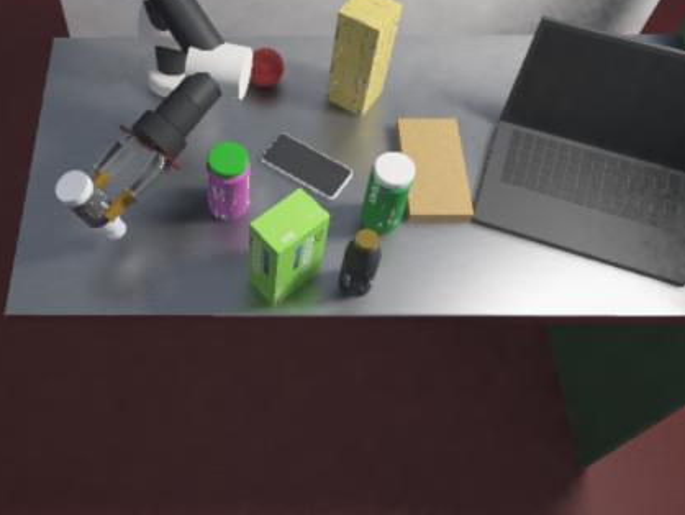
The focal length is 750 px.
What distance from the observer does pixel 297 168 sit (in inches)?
47.82

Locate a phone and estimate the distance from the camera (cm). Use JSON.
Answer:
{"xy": [307, 166], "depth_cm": 121.8}

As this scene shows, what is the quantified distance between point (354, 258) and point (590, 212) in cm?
41.5

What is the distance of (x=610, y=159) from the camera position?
4.215 feet

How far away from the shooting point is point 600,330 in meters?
1.787

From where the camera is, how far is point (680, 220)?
4.071 ft

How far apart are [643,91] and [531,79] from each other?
158 mm

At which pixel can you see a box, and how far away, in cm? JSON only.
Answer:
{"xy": [287, 246], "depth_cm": 96.9}

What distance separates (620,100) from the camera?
48.30 inches

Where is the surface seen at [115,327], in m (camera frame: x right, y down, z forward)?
(-0.599, 0.185, 1.918)

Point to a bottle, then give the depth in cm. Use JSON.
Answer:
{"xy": [359, 264], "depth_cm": 104.2}

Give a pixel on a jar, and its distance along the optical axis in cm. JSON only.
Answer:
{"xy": [387, 192], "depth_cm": 107.7}

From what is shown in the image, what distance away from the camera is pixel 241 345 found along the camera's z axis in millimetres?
1940

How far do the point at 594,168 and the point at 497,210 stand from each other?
0.186 meters

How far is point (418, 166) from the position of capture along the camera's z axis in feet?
4.014

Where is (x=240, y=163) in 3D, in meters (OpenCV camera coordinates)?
(-0.148, -0.136, 1.065)

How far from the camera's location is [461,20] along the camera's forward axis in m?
1.565

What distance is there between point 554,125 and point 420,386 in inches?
34.17
